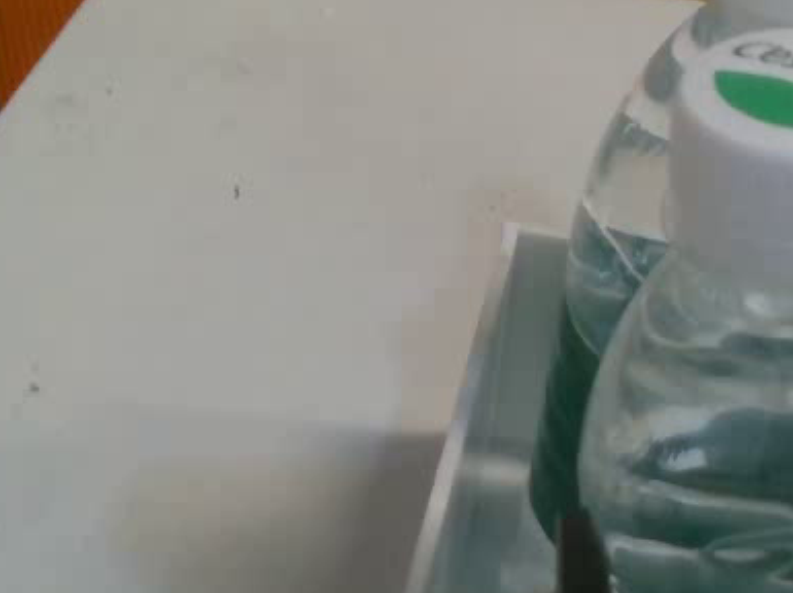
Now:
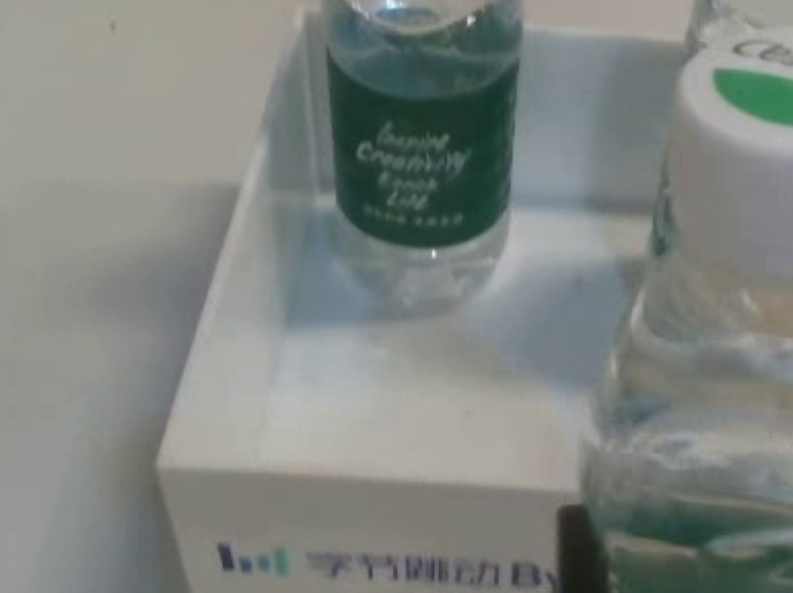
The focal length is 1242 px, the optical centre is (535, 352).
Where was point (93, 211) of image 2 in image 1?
[180, 452]
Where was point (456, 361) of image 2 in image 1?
out of view
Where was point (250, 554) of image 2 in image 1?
out of view
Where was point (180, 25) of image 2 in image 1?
[319, 199]
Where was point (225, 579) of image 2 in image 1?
out of view
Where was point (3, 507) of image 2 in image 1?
out of view
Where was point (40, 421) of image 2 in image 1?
out of view
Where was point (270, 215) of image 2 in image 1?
[446, 537]
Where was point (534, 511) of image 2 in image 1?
out of view
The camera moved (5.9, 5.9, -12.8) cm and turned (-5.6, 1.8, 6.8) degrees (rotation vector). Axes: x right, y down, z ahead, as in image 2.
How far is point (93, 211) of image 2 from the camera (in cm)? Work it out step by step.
Match in image 1: (180, 452)
Lens distortion: small
Corrected for the turn = (180, 452) rotated by (5.6, -1.8, -6.8) degrees = (147, 375)
Shift in y = 375 - 211 = 164 px
Pixels from centre = 375 - 352 = 23 px
Depth = (focal length × move down - pixels from centre × move ahead) / shift = (1242 × 5.9 - 23 × (-12.8)) / 164 = (7327.8 - (-294.4)) / 164 = 7622.2 / 164 = 46.5 cm
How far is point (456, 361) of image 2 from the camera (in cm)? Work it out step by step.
Match in image 1: out of view, so can't triangulate
Depth by eye ≈ 42.7 cm
